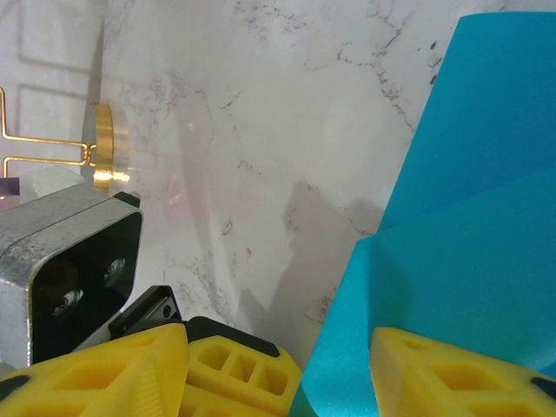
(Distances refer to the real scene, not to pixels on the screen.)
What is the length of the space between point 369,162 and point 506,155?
0.045 metres

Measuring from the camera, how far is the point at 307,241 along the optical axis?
0.142m

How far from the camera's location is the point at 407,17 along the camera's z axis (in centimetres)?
10.6

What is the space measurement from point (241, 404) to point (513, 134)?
0.110 metres

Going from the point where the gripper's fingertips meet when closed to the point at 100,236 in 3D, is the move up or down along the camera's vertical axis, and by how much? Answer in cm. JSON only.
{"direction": "up", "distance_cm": 2.9}

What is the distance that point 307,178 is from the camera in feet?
0.465

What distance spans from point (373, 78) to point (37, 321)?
124 millimetres

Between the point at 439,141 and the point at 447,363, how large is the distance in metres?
0.053

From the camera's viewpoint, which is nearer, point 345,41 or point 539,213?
point 539,213

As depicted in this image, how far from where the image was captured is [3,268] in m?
0.083

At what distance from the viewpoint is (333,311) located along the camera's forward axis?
0.326 ft

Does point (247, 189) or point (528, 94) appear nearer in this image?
point (528, 94)

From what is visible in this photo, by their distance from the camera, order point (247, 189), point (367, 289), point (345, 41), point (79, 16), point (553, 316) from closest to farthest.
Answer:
1. point (553, 316)
2. point (367, 289)
3. point (345, 41)
4. point (247, 189)
5. point (79, 16)

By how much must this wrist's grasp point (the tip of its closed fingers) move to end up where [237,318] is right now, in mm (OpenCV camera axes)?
(-23, 22, 93)

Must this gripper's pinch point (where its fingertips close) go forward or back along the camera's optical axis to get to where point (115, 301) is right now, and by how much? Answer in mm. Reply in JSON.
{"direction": "forward", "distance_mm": 26}

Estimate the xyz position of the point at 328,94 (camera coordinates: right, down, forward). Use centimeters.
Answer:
(2.0, -4.6, 13.3)

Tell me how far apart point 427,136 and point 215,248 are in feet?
0.487

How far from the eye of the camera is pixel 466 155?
8.3 cm

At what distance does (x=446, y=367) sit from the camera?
0.070 metres

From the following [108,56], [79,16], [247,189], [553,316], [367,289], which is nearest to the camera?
[553,316]

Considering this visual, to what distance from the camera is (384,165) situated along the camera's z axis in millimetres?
112

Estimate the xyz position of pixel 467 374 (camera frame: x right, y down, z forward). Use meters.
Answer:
(0.039, 0.034, 0.070)

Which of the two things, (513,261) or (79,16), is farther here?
(79,16)

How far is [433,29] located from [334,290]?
0.300ft

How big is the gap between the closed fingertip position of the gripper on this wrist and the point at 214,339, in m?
0.051

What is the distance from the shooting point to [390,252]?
0.088 metres

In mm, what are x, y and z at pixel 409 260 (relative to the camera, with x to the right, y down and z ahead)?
(33, 12, 85)
